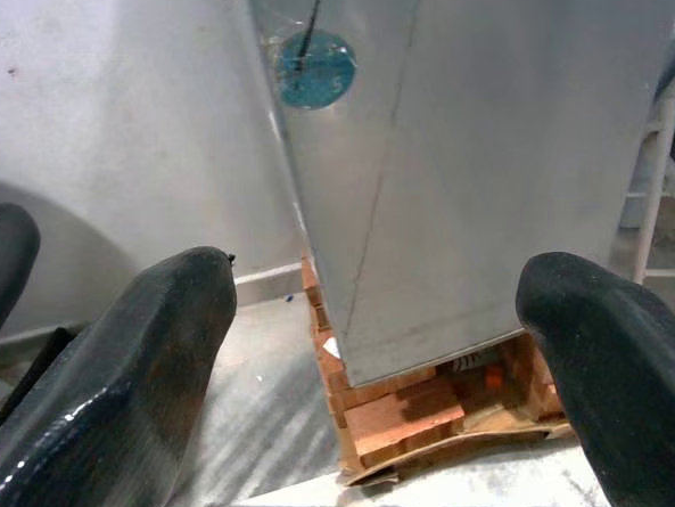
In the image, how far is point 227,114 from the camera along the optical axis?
0.90 m

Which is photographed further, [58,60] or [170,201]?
[170,201]

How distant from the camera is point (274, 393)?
976mm

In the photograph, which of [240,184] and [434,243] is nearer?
[434,243]

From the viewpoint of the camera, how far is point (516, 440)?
81.1 cm

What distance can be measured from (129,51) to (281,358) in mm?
672

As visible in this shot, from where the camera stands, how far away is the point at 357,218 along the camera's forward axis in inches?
20.23

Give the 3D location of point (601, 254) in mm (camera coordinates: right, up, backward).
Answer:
(395, -2, -680)

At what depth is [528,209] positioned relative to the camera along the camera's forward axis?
0.57 metres

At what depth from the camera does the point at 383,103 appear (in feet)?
1.44

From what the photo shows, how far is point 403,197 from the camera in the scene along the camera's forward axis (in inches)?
20.04

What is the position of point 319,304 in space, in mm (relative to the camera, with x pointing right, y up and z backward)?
(-37, -106, -967)

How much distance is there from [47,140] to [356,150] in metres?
0.71

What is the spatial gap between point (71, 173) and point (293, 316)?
55.7 centimetres

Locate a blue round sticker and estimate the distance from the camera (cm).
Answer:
(313, 70), 40.6 cm

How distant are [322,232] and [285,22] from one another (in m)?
0.22

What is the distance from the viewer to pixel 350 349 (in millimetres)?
652

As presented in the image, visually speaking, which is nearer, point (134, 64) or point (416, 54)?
point (416, 54)
